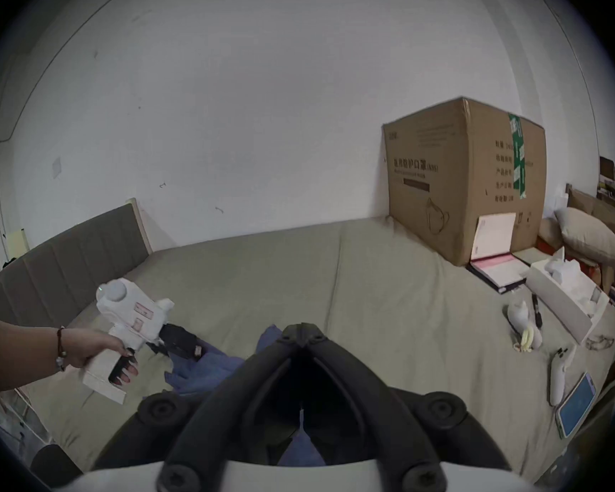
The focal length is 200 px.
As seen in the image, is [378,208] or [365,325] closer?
[365,325]

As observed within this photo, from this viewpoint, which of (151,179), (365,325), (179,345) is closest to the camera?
(179,345)

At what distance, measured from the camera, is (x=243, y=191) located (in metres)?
1.01

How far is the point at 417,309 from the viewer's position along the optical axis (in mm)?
396

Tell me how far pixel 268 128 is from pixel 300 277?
762 millimetres

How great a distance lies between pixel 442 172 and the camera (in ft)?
1.75

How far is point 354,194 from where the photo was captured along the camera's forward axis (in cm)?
103.4

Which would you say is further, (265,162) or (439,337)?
(265,162)

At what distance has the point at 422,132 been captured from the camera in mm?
579

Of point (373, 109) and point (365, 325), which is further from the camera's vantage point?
point (373, 109)

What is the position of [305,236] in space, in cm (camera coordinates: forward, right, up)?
(92.0, -1.0, 4.4)

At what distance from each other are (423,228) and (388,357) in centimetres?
58.9

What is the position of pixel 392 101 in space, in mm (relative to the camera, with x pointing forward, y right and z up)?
(832, 456, 762)

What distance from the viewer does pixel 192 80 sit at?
73.6 centimetres

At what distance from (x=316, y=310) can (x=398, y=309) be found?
0.19 m

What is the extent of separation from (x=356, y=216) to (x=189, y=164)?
3.205ft

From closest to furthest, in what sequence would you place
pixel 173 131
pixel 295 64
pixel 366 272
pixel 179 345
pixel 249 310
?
pixel 179 345
pixel 249 310
pixel 366 272
pixel 295 64
pixel 173 131

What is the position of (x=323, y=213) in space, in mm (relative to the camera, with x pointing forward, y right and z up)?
(1066, 87, 174)

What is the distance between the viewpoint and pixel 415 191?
74.0 cm

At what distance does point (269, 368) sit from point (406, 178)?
91.9cm

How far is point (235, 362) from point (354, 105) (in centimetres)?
113.0

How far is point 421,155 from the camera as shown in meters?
0.63

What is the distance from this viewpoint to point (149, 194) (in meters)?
0.97
